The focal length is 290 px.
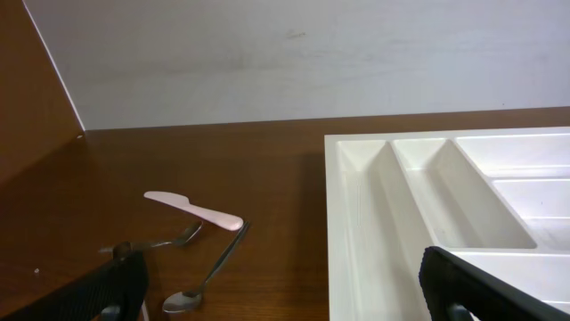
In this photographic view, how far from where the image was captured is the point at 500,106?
0.570 meters

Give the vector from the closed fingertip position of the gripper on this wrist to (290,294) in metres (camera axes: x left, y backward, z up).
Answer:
(-0.006, -0.176, -0.092)

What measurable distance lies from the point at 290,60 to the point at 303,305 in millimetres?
442

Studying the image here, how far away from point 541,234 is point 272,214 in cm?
29.5

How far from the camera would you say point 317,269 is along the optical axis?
292mm

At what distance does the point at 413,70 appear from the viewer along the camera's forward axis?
0.550m

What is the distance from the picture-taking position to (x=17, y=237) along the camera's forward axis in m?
0.377

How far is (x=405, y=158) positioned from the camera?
41.6cm

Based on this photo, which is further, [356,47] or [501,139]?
[356,47]

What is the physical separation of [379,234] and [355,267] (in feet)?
0.181

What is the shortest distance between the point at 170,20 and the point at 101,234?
1.307 feet

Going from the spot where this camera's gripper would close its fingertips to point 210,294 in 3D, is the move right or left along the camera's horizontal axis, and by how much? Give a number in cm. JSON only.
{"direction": "left", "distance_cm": 7.2}

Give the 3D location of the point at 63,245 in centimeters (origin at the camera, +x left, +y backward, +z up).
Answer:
(27.6, -35.5, -10.5)

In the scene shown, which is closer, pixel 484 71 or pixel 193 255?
pixel 193 255

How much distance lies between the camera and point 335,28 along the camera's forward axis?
20.64 inches

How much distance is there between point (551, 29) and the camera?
1.631 feet

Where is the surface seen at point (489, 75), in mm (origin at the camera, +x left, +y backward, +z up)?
(-385, -542, 163)

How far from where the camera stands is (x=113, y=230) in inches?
14.60

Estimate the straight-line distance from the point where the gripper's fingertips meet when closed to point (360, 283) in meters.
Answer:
0.209

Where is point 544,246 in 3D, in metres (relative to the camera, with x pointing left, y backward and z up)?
(-0.212, -0.235, -0.070)

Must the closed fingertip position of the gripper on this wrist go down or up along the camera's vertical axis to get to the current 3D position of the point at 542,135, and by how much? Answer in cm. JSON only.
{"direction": "up", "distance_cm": 6.9}

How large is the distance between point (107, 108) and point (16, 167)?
0.199 meters

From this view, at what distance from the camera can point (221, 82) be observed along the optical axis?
591 millimetres

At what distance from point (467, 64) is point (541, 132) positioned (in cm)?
20.5

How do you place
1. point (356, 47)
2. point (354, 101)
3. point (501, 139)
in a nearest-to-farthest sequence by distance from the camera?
point (501, 139) < point (356, 47) < point (354, 101)

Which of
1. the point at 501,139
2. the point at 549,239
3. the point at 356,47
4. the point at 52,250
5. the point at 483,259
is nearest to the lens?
the point at 483,259

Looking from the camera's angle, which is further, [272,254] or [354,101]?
[354,101]
